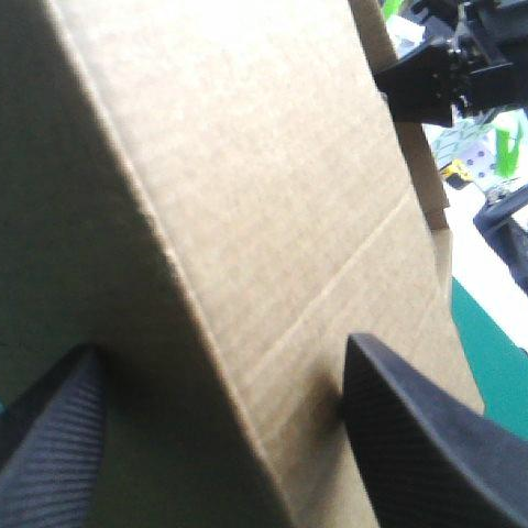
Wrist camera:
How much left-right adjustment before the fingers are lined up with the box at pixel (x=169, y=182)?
Left by 1.0 centimetres.
